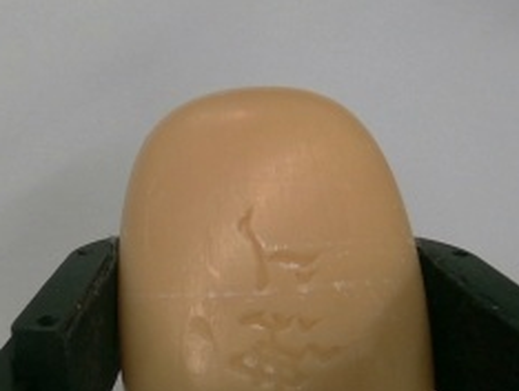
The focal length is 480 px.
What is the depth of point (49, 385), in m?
0.07
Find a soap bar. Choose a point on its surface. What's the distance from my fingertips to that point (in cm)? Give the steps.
Where the fingertips would meet: pixel (258, 272), depth ≈ 11.2 cm
Soap bar: pixel (276, 341), depth ≈ 7.3 cm
Ahead = object depth − fingertip depth = 7.3 − 11.2 = -3.9 cm
Right of the fingertips ≈ -0.1 cm
Down from the fingertips ≈ 0.8 cm
Straight-line distance = √(ahead² + right² + down²) = √((-3.9)² + (-0.1)² + 0.8²) = 4.0 cm
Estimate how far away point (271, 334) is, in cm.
7.3
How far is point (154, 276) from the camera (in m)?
0.08
